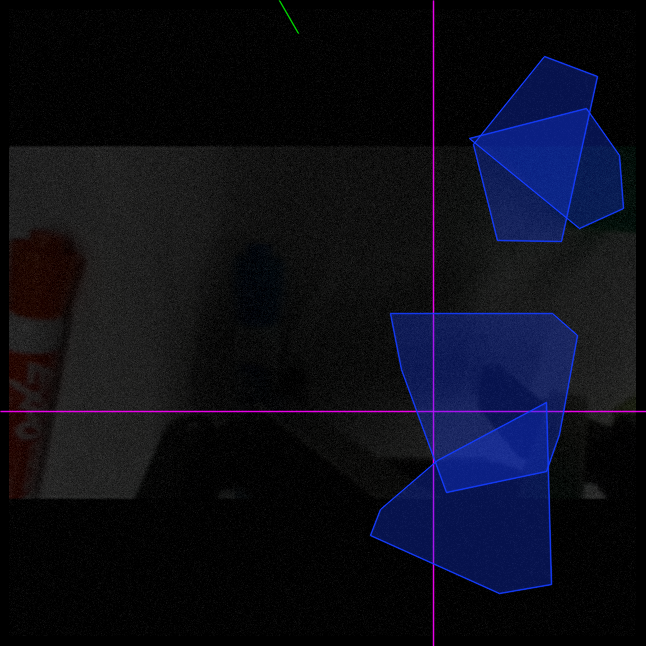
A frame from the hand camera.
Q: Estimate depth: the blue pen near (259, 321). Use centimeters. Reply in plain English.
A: About 13.1 centimetres.
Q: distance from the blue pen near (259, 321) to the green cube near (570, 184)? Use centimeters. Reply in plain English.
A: 12.4 centimetres
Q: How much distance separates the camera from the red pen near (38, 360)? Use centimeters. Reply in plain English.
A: I'd estimate 12.2 centimetres.
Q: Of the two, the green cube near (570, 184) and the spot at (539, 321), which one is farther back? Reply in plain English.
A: The spot at (539, 321), by depth.
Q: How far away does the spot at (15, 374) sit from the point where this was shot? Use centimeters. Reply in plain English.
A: Close to 12.0 centimetres.
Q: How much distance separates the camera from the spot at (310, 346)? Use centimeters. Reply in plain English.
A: Roughly 14.5 centimetres.
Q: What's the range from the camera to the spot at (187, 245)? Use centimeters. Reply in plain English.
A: Estimated at 12.7 centimetres.
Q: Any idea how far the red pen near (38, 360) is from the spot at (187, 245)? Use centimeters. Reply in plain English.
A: Roughly 6.7 centimetres in a straight line.
